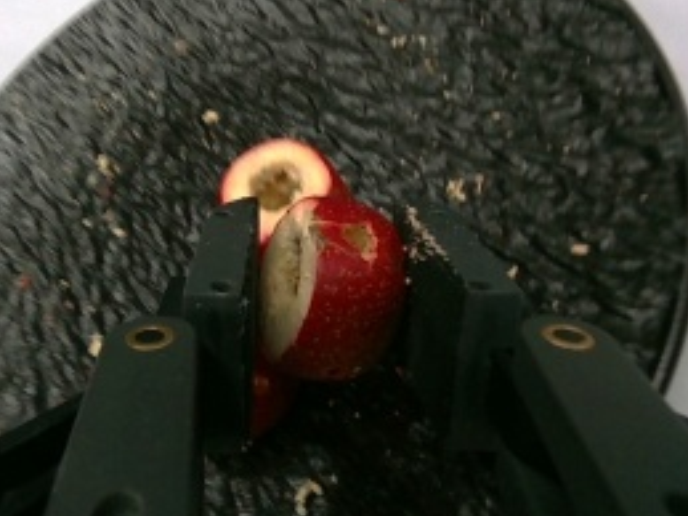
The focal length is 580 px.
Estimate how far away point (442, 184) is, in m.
0.127
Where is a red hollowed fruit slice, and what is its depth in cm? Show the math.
Position in the image: (330, 275)
Endpoints: (333, 198), (333, 379)
Span in pixels = 379 - 198 = 181 px
Actual span: about 2.8 cm
Depth = focal length * actual span / span in pixels = 580 * 2.8 / 181 = 9.0 cm
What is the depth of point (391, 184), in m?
0.134
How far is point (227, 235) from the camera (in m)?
0.088
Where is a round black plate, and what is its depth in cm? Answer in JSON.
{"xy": [471, 81], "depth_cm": 13.4}
